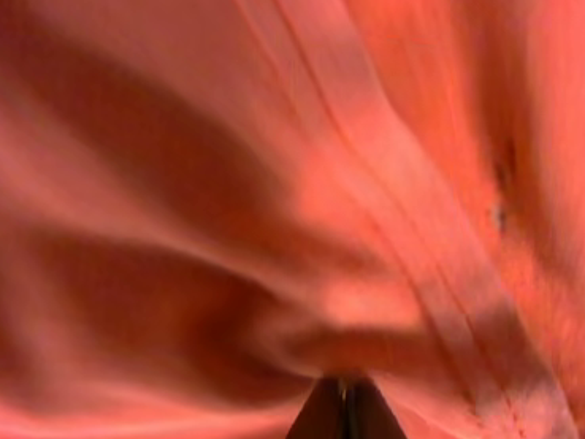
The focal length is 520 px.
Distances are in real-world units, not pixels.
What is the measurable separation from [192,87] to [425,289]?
51 millimetres

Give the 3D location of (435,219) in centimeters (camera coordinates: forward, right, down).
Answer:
(8.5, 2.4, 0.0)

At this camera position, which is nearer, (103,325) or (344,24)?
(344,24)

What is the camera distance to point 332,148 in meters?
0.084

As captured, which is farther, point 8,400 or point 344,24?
point 8,400

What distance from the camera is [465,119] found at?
7.9cm

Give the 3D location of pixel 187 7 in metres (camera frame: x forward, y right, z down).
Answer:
(0.078, -0.015, -0.032)

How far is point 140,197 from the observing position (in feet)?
0.295

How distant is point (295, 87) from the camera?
81mm

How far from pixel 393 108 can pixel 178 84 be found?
3.4 cm

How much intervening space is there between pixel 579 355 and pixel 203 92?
80mm

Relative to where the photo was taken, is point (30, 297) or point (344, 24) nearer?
point (344, 24)

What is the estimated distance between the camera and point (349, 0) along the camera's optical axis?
76 millimetres

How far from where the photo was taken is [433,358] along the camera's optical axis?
9.2cm

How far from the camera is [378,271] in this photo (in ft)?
0.292

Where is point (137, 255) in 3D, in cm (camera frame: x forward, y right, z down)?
(9.5, -2.7, 0.6)

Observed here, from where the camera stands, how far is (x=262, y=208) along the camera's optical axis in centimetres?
8.9

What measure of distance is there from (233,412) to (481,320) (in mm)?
50

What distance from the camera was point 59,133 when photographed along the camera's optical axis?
87 mm

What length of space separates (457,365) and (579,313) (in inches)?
0.93

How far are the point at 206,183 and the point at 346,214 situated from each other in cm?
2.4
